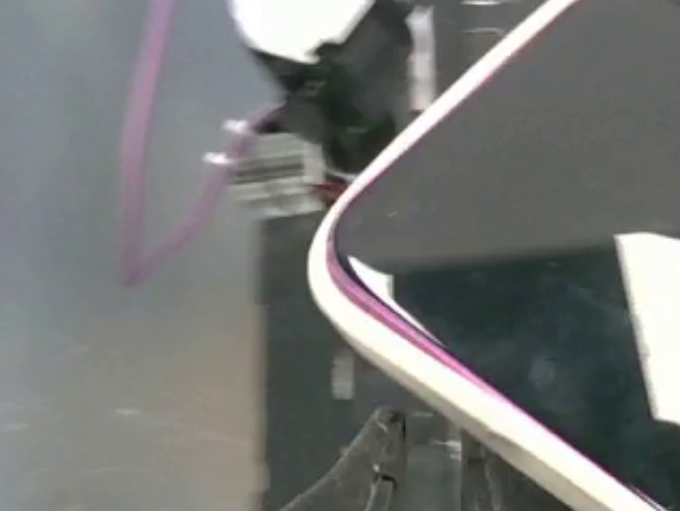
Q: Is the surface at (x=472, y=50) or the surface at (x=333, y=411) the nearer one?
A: the surface at (x=333, y=411)
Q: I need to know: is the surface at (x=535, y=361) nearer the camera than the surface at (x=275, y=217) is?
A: yep
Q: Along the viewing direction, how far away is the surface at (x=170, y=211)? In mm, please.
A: 626 mm
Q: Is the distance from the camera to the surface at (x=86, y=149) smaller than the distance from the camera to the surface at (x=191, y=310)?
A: nope
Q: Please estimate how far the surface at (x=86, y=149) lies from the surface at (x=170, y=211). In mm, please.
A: 100 mm
